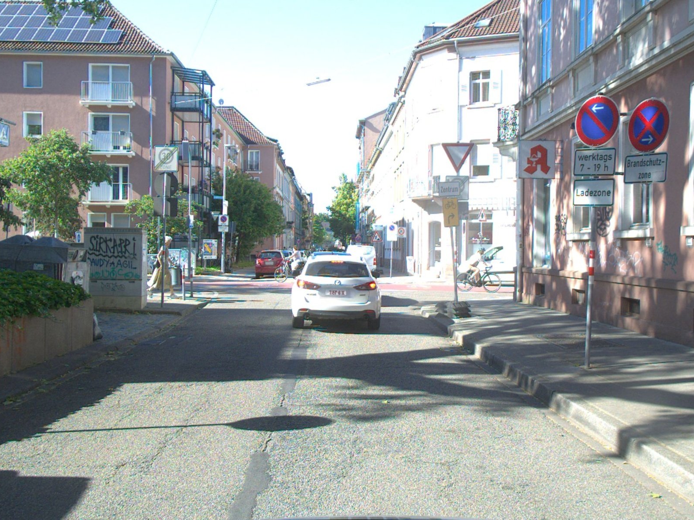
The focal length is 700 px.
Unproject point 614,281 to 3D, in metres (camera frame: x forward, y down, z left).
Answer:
(12.81, 0.38, -4.90)

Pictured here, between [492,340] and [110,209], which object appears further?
[110,209]

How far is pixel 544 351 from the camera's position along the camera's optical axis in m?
10.1

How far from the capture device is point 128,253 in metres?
16.9

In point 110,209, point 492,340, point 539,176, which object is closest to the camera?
point 492,340

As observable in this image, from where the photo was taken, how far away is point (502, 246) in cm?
3149

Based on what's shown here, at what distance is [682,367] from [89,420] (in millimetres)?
6679

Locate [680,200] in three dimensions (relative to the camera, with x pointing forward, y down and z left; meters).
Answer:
(10.51, -0.86, -5.01)

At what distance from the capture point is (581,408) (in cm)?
697

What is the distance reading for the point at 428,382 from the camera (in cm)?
857

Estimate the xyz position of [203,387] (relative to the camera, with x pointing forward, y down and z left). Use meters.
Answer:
(8.18, 1.42, 1.68)

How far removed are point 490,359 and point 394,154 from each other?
47665 mm

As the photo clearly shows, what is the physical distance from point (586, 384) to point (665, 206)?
4.55 meters

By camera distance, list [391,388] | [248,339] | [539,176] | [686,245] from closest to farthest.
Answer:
[391,388] < [686,245] < [248,339] < [539,176]

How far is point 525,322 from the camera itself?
13867 mm

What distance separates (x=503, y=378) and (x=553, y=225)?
27.0 feet

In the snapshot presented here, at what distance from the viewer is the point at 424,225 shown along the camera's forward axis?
39244mm

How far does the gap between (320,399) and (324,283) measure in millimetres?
6149

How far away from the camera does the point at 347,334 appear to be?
13.5 meters

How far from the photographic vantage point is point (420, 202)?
3891 centimetres

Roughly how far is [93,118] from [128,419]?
3843cm

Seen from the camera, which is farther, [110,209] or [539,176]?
[110,209]

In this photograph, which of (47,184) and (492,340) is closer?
(492,340)
